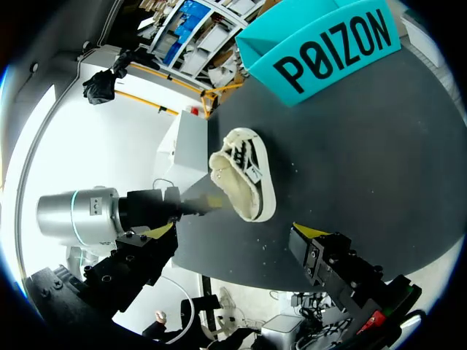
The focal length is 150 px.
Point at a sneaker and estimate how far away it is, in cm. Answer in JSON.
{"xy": [238, 165], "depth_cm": 30.4}
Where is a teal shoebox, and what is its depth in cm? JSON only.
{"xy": [292, 63], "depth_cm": 22.5}
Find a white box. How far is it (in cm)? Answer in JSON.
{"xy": [197, 58], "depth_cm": 163.5}
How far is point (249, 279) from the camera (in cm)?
31.2
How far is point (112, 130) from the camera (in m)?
1.378
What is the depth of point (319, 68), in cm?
22.3
